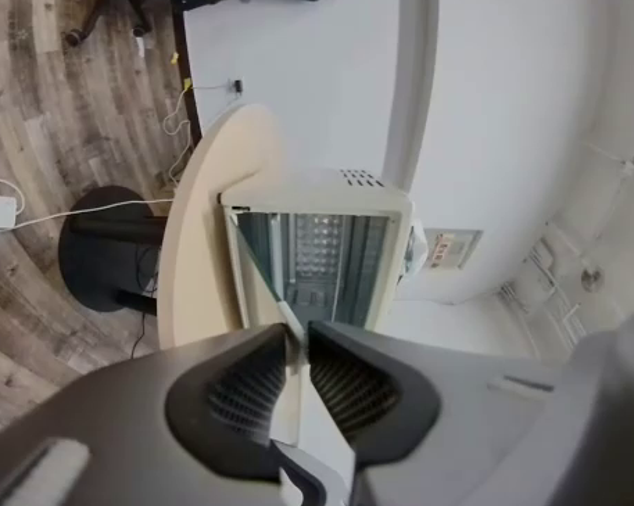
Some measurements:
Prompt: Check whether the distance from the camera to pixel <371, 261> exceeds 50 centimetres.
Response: no

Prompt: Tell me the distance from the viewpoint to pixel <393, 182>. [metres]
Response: 1.337 metres

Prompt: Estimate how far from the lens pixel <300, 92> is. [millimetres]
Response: 948 millimetres

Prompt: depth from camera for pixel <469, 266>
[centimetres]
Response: 174.9 centimetres

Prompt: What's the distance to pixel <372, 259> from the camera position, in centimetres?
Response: 33.0 centimetres

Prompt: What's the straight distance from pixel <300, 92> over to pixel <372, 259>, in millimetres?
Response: 1101 millimetres

